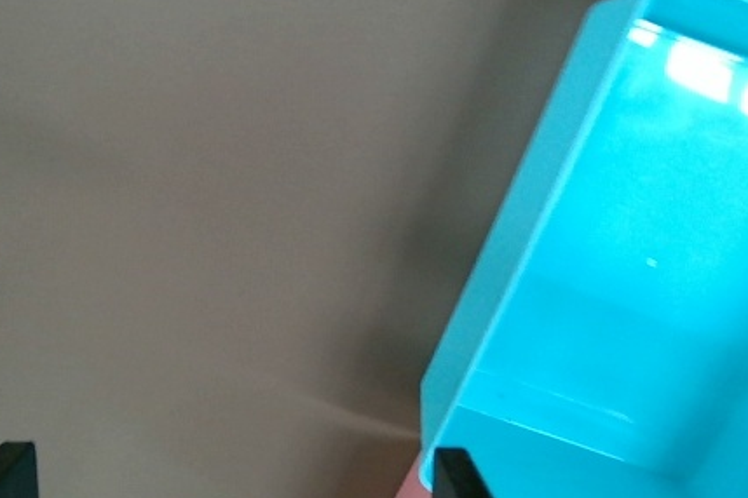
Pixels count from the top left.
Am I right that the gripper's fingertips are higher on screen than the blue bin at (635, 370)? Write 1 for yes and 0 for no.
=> 0.
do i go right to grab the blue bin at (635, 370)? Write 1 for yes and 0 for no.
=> 1
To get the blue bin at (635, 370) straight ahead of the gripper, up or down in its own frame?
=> Down.
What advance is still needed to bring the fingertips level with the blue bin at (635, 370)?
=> Approximately 31.3 centimetres.
